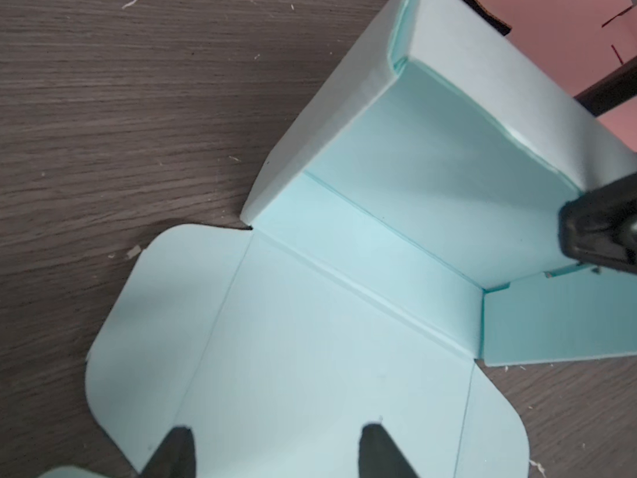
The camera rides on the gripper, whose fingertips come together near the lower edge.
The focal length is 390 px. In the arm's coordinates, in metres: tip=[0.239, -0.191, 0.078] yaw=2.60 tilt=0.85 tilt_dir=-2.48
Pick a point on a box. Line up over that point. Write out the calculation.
Box: at (304, 346)
Spot straight below the gripper: (203, 418)
Error right in the picture ≈ 0.044 m
Error up in the picture ≈ 0.025 m
Picture right, in the arm's axes = (cos(yaw), sin(yaw)) = (cos(2.60), sin(2.60)) = (-0.857, 0.516)
Picture up, in the arm's axes = (-sin(yaw), cos(yaw)) = (-0.516, -0.857)
Move = error right × picture right + error up × picture up = 0.044 × (-0.857, 0.516) + 0.025 × (-0.516, -0.857) = (-0.051, 0.001) m
Target = tip + move = (0.239, -0.191) + (-0.051, 0.001) = (0.188, -0.190) m
Length of the move = √((-0.051)² + 0.001²) = 0.051 m
Lined up before moving (within 0.02 m)? 0.051 ≥ 0.02, so no
